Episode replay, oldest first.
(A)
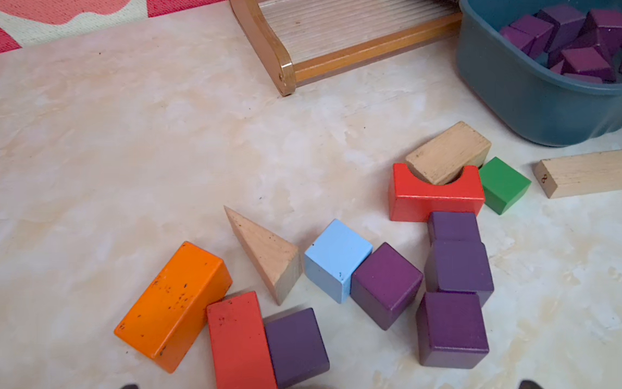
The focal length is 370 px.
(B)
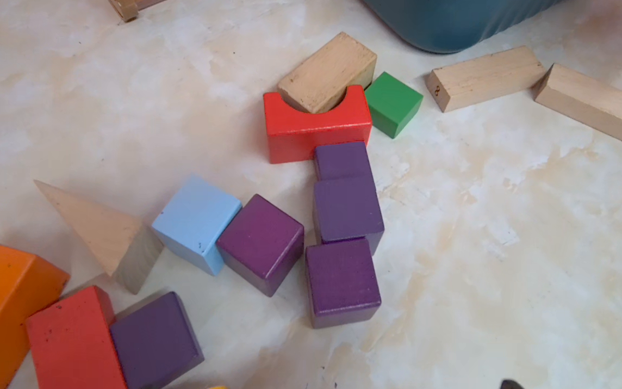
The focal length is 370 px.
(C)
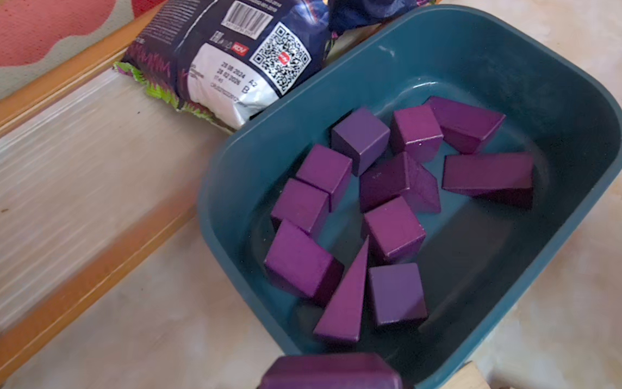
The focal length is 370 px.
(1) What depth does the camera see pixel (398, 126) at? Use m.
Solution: 0.258
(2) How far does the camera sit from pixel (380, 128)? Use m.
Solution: 0.256
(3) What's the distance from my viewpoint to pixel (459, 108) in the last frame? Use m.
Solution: 0.281
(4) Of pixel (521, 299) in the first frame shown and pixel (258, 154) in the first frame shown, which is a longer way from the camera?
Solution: pixel (258, 154) in the first frame shown
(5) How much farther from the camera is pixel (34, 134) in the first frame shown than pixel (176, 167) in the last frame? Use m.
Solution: 0.044
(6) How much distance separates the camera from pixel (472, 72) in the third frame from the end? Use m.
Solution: 0.315
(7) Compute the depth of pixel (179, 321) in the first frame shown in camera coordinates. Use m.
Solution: 0.197
